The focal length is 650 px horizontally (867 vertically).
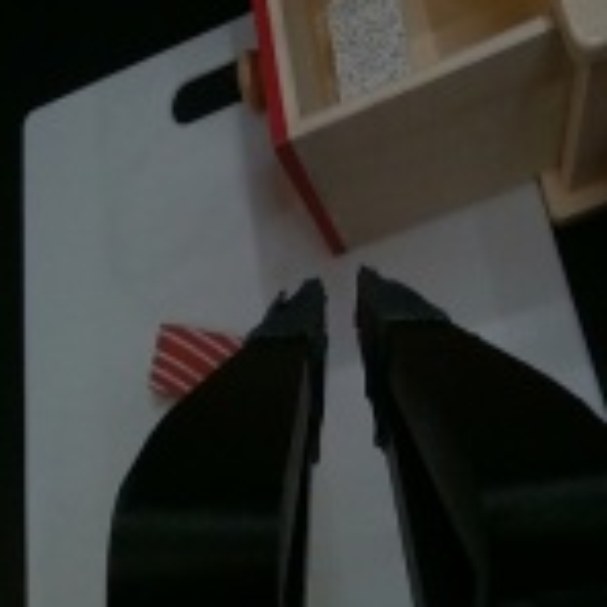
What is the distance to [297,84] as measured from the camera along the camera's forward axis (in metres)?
0.253

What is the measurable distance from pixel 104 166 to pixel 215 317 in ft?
0.353

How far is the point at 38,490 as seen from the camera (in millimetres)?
326

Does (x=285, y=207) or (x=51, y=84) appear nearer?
(x=285, y=207)

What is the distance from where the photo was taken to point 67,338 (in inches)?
13.61

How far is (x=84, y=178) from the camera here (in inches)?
14.71

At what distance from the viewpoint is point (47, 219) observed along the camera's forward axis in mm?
373

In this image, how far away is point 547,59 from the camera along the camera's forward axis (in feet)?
0.750

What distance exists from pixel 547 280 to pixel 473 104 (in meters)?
0.078

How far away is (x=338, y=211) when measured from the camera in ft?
0.934

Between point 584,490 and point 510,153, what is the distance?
0.720ft

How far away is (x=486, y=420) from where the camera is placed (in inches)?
3.41

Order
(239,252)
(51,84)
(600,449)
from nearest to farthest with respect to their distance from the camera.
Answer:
(600,449) → (239,252) → (51,84)

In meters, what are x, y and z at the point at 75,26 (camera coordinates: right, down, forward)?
(-0.149, -0.136, 0.412)

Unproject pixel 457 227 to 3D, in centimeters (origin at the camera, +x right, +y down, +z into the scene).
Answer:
(7.3, -2.7, 30.4)

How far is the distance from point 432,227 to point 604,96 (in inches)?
3.74

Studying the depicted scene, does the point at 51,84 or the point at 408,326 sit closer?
the point at 408,326
